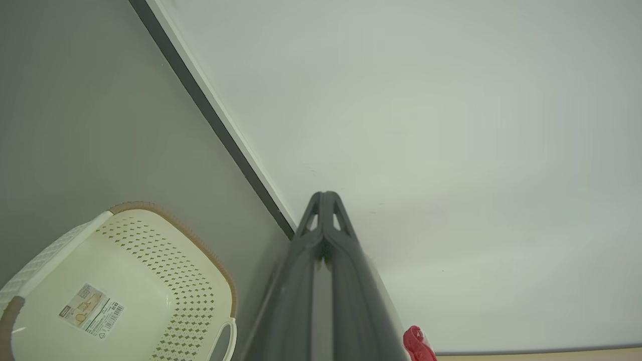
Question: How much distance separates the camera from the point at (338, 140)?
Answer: About 645mm.

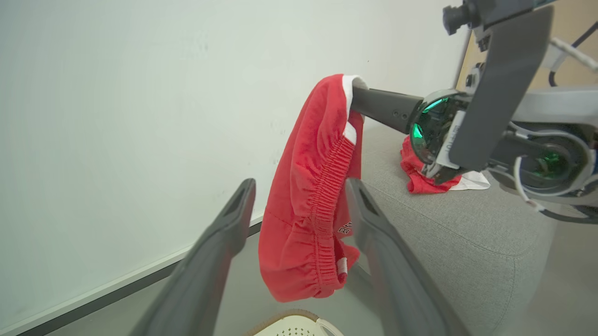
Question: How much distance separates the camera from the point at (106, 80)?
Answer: About 412mm.

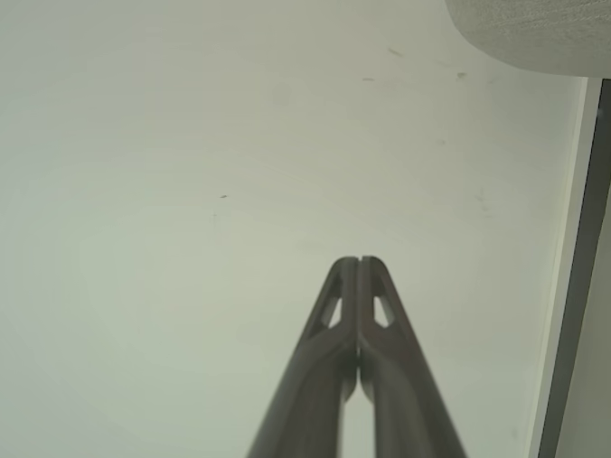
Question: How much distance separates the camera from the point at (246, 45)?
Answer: About 586mm.

